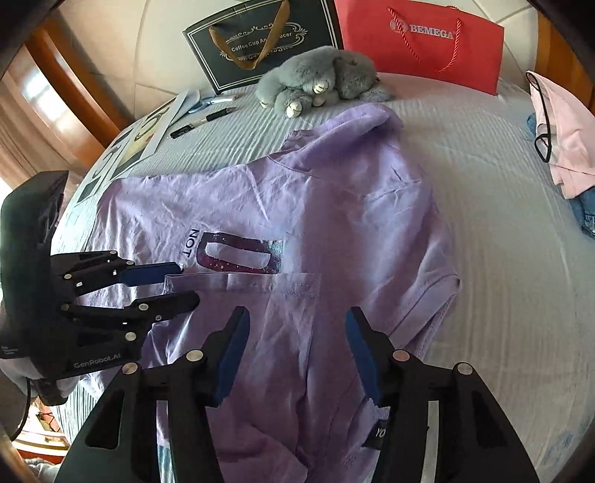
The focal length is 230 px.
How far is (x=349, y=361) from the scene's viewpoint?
0.125 m

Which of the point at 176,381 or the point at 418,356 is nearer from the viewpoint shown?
the point at 176,381

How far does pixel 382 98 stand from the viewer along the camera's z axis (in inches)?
9.16

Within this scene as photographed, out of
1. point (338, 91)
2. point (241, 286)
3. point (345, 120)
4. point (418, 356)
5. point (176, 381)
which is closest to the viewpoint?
point (176, 381)

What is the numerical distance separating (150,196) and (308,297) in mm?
265

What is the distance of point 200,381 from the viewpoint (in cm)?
6.5

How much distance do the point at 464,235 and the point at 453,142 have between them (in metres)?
0.119

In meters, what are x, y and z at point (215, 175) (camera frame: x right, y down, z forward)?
(-0.090, -0.087, 0.237)

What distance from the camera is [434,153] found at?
183 millimetres

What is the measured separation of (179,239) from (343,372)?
0.195m

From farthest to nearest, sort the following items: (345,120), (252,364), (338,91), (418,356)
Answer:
(338,91) > (345,120) > (252,364) > (418,356)

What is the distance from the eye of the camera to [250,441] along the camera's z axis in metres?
0.105

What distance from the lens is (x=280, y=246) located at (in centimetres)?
17.1

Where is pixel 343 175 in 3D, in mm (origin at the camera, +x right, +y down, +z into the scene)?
(42, -68, 191)

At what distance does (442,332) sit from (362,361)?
3.21 inches

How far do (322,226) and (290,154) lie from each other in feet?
0.283

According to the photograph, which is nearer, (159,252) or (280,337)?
(280,337)

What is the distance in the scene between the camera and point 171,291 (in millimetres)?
178

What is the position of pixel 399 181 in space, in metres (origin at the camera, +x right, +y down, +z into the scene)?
(0.081, -0.055, 0.160)

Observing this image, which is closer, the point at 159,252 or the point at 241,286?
the point at 241,286

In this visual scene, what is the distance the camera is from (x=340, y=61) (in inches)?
8.30

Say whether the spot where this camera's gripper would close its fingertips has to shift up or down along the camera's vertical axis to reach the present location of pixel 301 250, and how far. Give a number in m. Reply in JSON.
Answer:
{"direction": "up", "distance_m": 0.038}

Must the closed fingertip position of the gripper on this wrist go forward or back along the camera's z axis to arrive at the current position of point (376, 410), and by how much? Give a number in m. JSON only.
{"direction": "back", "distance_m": 0.026}

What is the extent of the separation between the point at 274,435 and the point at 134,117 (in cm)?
115.6

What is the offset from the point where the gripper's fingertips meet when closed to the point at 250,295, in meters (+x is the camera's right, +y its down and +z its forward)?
(-0.033, -0.005, 0.030)

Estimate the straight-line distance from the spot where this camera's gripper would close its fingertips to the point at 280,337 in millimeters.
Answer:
21

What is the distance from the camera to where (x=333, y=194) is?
178mm
